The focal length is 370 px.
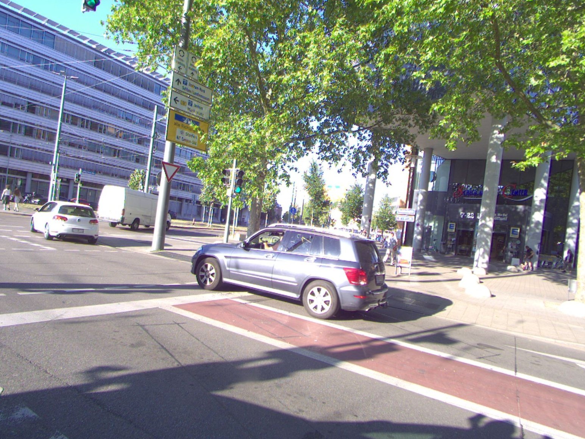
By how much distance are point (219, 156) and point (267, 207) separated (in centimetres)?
3295

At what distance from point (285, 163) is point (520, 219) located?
24201 mm

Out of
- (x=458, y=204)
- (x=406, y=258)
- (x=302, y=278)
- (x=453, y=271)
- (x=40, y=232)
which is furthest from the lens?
(x=458, y=204)

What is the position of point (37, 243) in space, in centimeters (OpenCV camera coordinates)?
(-861, 78, 1231)

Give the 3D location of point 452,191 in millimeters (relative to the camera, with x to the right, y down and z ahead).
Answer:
(16286, -2749, 38763)

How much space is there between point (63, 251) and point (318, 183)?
28711mm

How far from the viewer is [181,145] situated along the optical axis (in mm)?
14874

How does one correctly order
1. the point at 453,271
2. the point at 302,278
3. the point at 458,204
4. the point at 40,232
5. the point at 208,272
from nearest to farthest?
the point at 302,278 → the point at 208,272 → the point at 40,232 → the point at 453,271 → the point at 458,204

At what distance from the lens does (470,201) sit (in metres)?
37.7

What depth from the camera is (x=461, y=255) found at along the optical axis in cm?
3629

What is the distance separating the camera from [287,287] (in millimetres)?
7281

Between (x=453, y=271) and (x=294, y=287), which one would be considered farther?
(x=453, y=271)

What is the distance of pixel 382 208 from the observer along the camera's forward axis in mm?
53441

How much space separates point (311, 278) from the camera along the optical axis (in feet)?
23.0

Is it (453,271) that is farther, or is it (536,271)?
(536,271)

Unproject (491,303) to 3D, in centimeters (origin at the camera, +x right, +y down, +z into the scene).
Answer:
(572, 235, 1089)

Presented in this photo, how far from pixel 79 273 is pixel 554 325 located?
1082cm

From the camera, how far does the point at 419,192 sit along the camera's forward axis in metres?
35.8

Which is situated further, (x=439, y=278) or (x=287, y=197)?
(x=287, y=197)

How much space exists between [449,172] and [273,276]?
122 feet

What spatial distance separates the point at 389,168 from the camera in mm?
20232

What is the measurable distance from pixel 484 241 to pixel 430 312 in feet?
54.6

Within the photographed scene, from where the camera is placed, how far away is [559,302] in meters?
13.4
